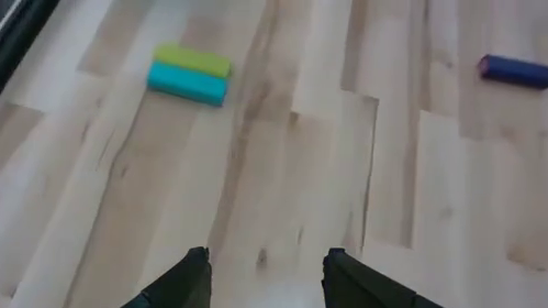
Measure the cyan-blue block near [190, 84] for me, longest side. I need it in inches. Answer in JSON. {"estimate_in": 3.0}
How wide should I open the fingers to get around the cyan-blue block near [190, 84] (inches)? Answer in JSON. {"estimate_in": 1.1}
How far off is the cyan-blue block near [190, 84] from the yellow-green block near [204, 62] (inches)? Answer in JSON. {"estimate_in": 1.2}
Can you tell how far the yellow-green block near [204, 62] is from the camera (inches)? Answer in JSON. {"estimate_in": 13.9}
